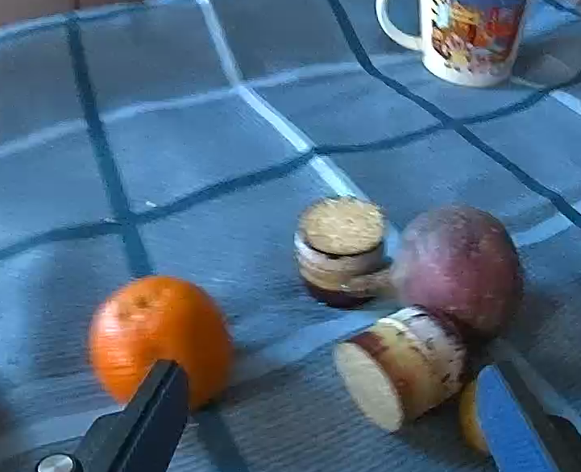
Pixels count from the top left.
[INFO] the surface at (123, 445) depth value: 3 inches.
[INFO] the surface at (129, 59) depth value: 13 inches.
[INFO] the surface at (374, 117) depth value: 12 inches.
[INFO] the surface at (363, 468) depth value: 6 inches.
